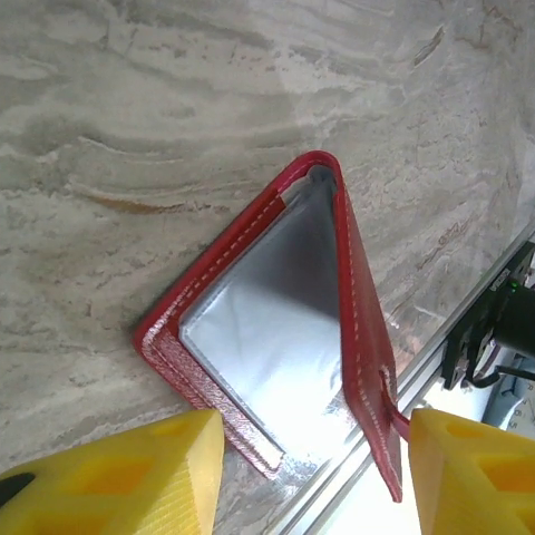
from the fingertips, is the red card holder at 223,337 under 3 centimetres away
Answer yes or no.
No.
